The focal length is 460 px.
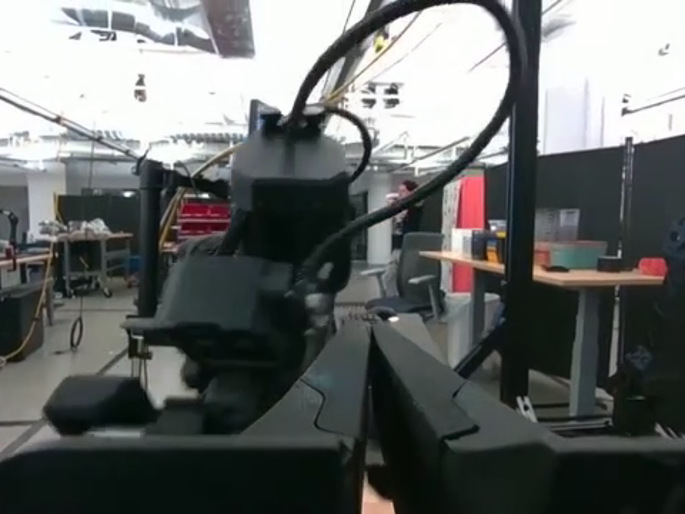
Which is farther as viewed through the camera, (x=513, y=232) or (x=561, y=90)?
(x=561, y=90)

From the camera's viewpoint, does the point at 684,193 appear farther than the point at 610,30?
No

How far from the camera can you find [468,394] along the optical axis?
0.070m

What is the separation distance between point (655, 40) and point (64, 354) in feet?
18.061

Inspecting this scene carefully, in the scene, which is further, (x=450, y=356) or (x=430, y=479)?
(x=450, y=356)

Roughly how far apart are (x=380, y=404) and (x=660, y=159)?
3118 millimetres

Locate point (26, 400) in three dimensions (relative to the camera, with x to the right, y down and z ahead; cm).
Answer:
(-208.2, 94.4, 293.2)

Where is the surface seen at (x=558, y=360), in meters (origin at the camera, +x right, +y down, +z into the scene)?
(1.479, 0.710, 3.203)

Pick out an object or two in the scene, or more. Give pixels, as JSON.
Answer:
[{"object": "wooden desk", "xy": [541, 276]}]

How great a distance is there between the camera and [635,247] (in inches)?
102.84

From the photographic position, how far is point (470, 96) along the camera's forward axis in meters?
5.031

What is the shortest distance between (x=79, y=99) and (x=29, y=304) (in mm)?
2339

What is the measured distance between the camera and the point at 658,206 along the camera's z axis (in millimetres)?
2543

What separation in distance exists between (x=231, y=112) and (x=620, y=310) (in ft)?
13.382

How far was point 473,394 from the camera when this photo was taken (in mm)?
70

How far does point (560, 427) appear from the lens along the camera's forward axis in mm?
850

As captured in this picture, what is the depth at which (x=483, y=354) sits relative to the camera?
0.747 meters

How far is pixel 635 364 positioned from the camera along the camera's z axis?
83.2cm
